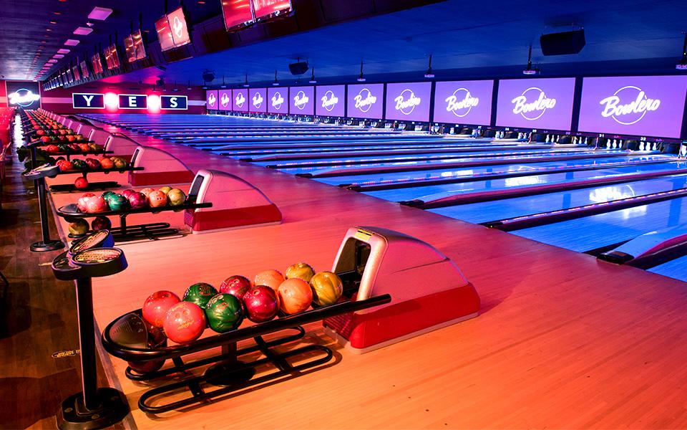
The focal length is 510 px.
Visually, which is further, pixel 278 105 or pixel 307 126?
pixel 278 105

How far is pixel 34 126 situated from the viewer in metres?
9.47

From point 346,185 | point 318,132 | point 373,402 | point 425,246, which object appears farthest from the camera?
point 318,132

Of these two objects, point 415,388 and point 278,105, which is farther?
point 278,105

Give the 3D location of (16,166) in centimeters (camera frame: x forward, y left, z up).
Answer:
(630, 407, 60)

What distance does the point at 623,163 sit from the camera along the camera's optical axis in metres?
7.76

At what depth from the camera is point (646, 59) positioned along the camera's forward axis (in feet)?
27.9

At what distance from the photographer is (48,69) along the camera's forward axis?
64.1ft

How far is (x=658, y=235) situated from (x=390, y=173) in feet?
11.8

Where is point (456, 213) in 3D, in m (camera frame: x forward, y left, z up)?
(4.43, -0.99, 0.01)

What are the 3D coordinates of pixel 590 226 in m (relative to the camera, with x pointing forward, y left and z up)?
(4.09, -2.00, -0.09)

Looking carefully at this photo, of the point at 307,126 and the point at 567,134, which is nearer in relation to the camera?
the point at 567,134

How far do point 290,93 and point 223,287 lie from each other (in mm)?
19063

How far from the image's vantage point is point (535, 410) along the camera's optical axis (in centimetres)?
142

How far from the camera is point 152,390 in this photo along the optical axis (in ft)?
4.73

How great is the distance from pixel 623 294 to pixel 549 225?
1842mm

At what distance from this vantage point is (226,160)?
7035mm

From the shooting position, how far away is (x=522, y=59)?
921cm

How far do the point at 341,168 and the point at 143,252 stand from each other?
4.32 m

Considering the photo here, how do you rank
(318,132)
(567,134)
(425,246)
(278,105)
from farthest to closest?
(278,105), (318,132), (567,134), (425,246)

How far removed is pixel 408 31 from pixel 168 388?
6.11 meters

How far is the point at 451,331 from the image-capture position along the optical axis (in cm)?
191

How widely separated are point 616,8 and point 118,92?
904 inches
